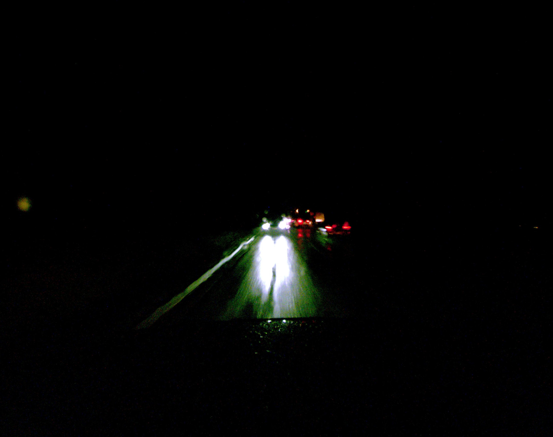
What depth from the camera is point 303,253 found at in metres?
8.89

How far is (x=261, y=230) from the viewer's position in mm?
22353

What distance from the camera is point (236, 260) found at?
7.83 metres

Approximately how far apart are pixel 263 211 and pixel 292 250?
55.1 m

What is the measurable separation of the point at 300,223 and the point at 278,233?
8351 mm

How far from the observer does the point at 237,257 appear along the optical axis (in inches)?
333

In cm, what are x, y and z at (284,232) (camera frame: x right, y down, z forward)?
(81, 132, 2203)

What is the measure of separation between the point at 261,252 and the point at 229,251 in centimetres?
160

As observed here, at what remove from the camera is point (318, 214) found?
35.9 metres

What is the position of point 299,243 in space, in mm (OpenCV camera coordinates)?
(1399, 1456, 12627)

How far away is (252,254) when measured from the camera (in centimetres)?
880

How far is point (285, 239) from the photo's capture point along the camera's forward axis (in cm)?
1482

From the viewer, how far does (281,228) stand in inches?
769

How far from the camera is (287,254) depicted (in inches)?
351

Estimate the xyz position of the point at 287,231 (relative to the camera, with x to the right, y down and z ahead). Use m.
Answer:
(1.21, 1.30, 24.19)
